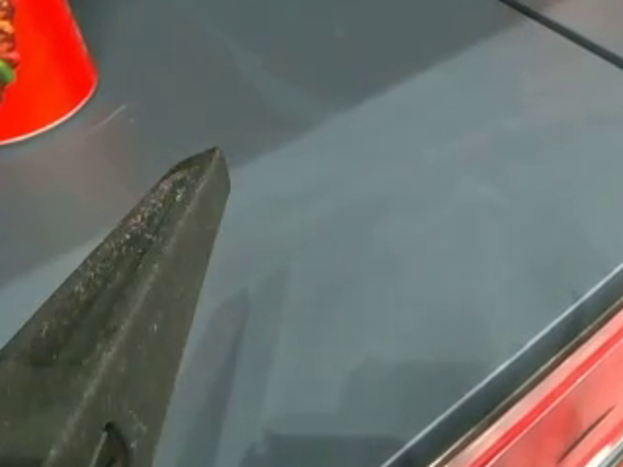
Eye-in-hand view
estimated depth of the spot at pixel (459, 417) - 171 mm
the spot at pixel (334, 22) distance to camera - 290 mm
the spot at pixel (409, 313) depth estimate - 191 mm
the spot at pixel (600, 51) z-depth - 258 mm
